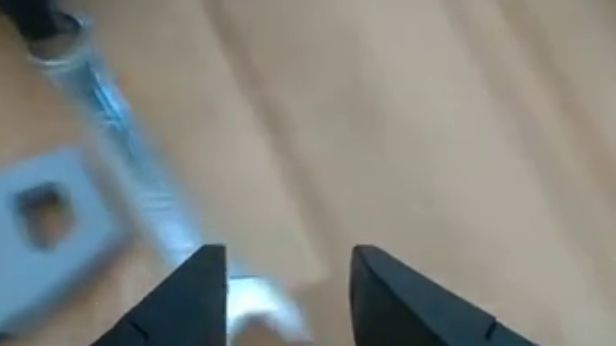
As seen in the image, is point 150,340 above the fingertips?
no

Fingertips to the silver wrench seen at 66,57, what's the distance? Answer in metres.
0.115 m

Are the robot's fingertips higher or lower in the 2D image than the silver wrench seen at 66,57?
lower

